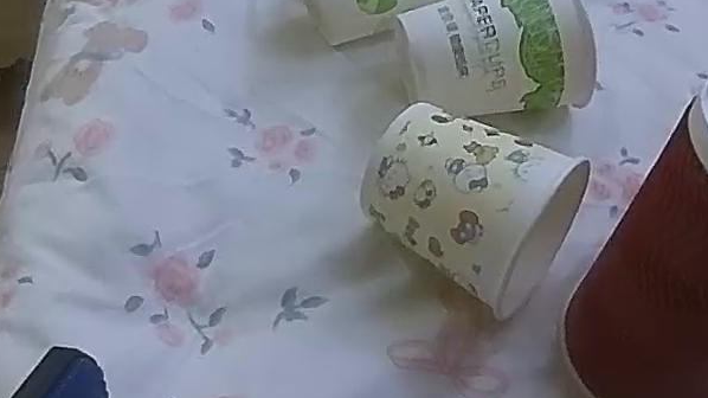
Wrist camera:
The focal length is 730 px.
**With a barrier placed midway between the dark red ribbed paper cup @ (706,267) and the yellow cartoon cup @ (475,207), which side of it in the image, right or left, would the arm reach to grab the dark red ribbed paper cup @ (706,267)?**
Right

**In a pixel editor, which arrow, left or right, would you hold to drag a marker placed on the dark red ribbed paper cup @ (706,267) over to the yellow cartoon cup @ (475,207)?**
Left

